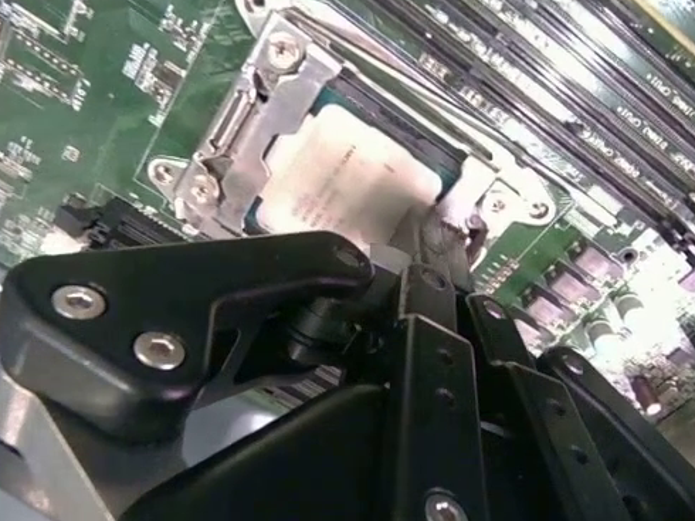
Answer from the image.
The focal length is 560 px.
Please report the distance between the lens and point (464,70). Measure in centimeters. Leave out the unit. 14.3
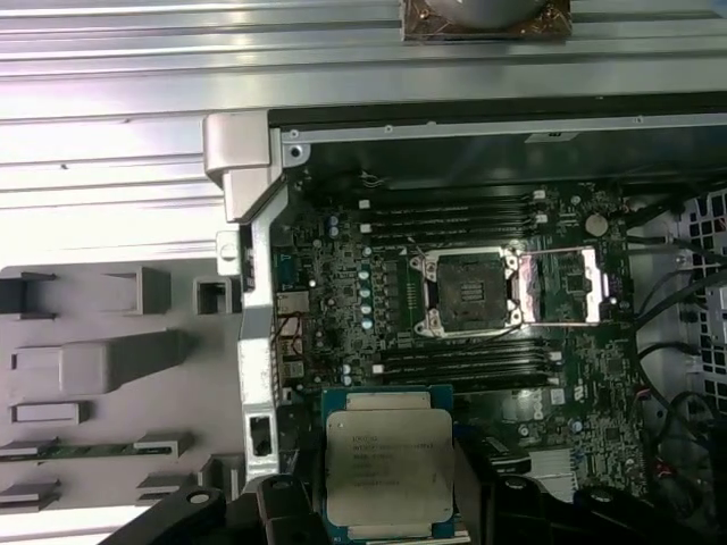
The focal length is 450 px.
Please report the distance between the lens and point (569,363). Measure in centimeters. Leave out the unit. 38.7
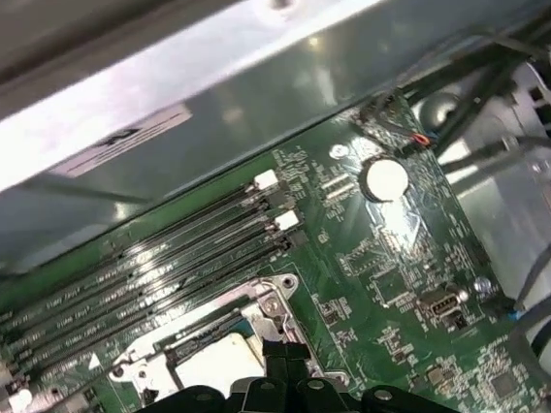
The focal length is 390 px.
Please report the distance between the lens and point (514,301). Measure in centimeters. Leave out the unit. 18.5
